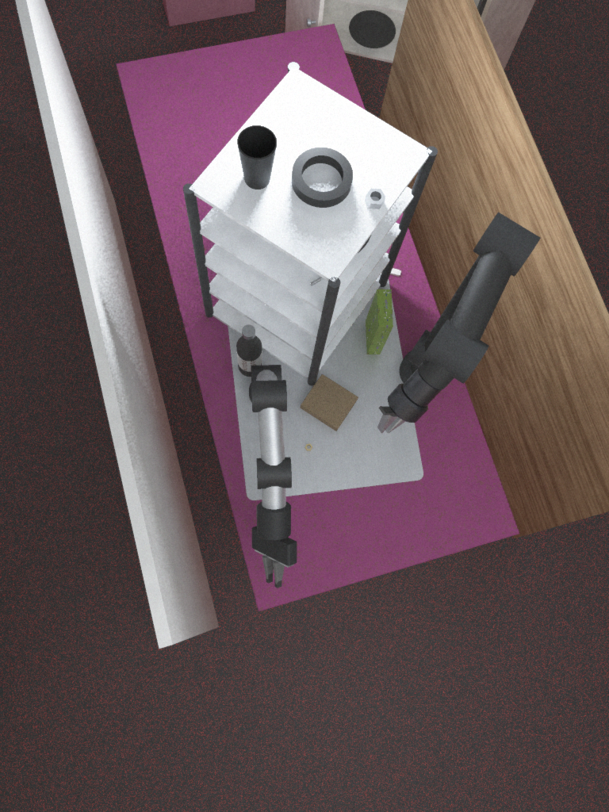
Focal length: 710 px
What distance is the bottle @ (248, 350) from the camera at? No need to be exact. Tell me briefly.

1.6 m.

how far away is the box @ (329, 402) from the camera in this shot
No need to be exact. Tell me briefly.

Estimated at 1.7 m.

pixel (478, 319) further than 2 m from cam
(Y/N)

N.

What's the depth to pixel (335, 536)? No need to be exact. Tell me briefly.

Close to 1.7 m.

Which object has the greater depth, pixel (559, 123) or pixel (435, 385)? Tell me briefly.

Pixel (559, 123), by depth.

